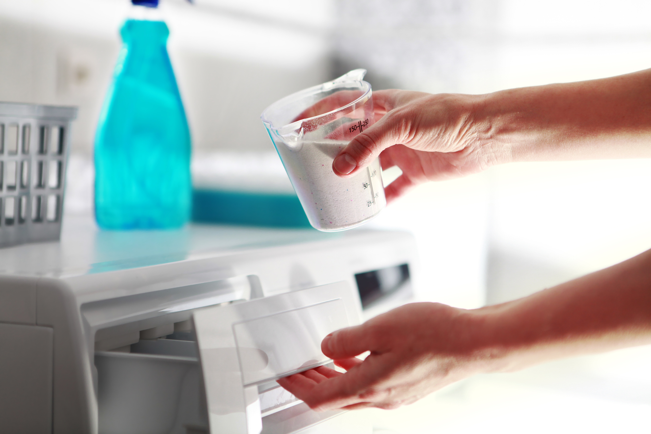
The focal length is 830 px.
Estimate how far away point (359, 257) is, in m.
0.773
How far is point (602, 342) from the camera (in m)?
0.516
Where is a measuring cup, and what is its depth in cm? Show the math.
Position in the image: (319, 145)
Opposite edges: (315, 86), (343, 229)
Size in pixels = √((343 − 315)² + (229 − 86)²) = 146 px
Actual size ≈ 10.3 cm
Distance = focal length × actual size / size in pixels = 830 × 10.3 / 146 = 58.6 cm
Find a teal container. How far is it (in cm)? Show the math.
Position in the image: (142, 138)
Opposite edges: (140, 228), (144, 21)
Size in pixels = √((144 − 140)² + (228 − 21)²) = 207 px
Actual size ≈ 21.4 cm
Distance = focal length × actual size / size in pixels = 830 × 21.4 / 207 = 85.8 cm
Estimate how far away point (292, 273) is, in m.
0.686
